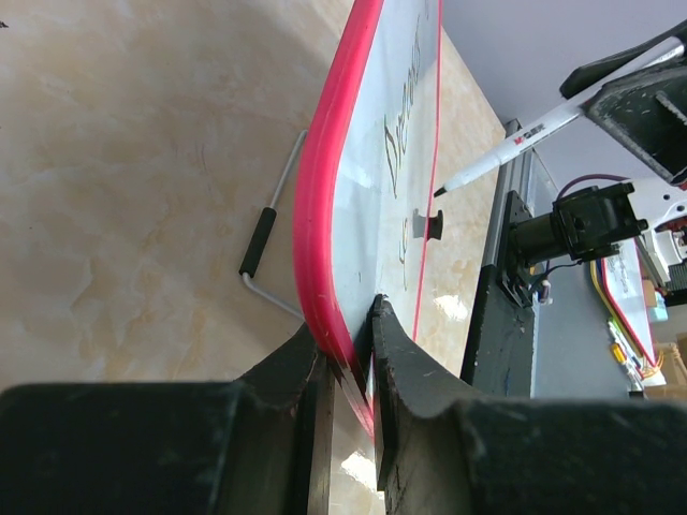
the point at <397, 168> vs the point at <188, 233> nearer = the point at <397, 168>
the point at <477, 258> vs the point at <46, 88> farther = the point at <477, 258>
farther from camera (the point at <104, 311> vs the point at <462, 370>) = the point at <462, 370>
the point at <657, 67> depth (from camera) = 18.7cm
